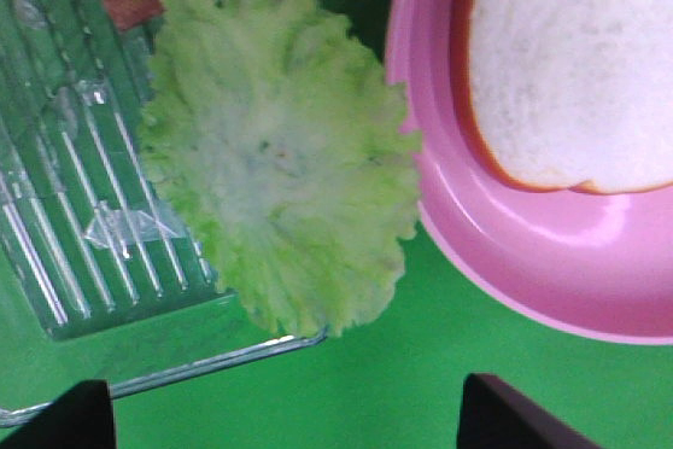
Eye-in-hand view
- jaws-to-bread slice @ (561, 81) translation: right by 9.2 centimetres, up by 5.8 centimetres, forward by 10.1 centimetres
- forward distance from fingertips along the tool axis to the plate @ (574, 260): 11.4 centimetres
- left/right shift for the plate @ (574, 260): right by 11.4 centimetres
